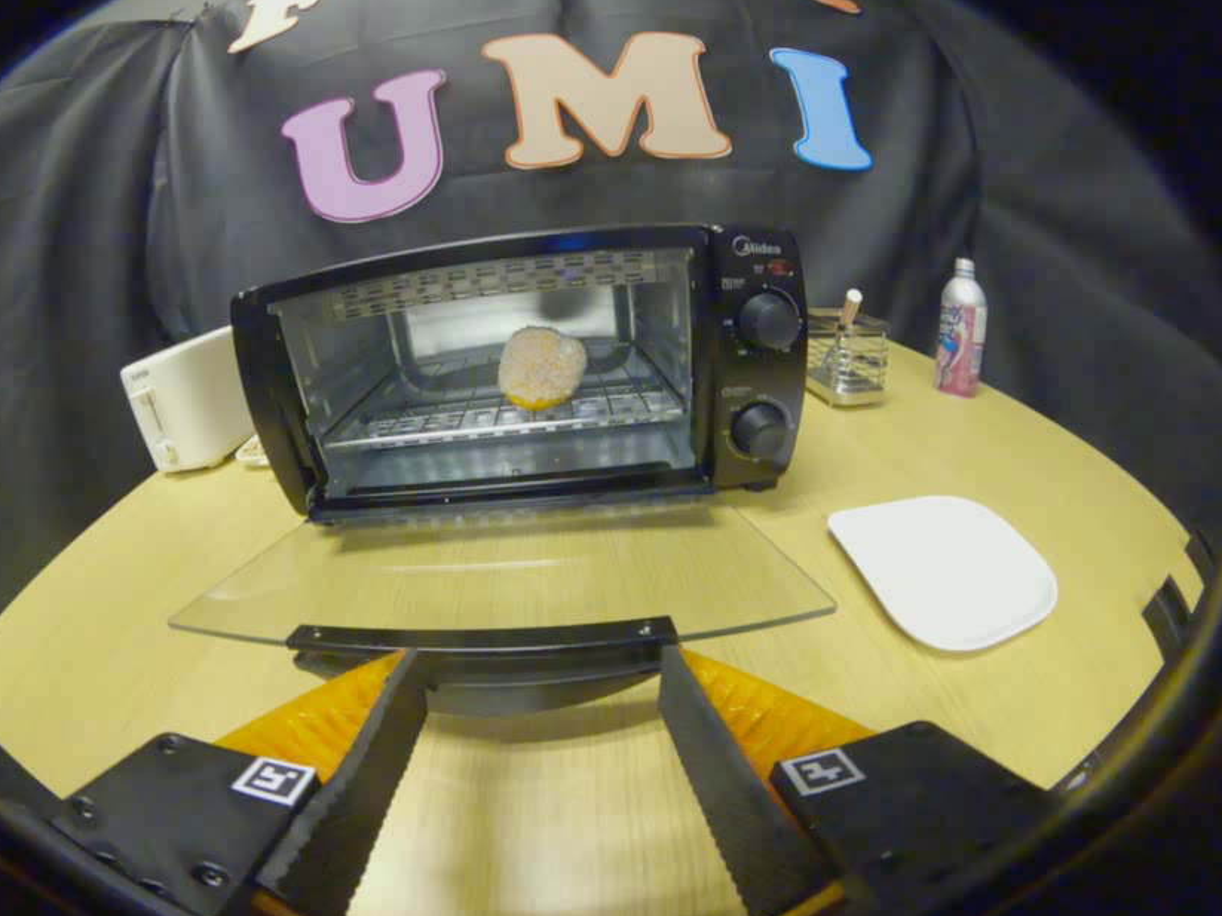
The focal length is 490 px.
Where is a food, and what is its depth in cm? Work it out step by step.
Pixel: (545, 360)
Edges: (502, 357), (580, 383)
Span in pixels = √((580 - 502)² + (383 - 357)²) = 82 px
Actual span ≈ 5.4 cm
Depth = focal length · actual span / span in pixels = 490 · 5.4 / 82 = 32.3 cm
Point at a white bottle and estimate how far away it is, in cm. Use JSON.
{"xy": [948, 374], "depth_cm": 45.0}
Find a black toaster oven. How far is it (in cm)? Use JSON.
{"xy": [394, 434], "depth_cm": 33.8}
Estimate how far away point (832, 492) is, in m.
0.32
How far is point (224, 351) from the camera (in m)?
0.47
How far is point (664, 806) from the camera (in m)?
0.14
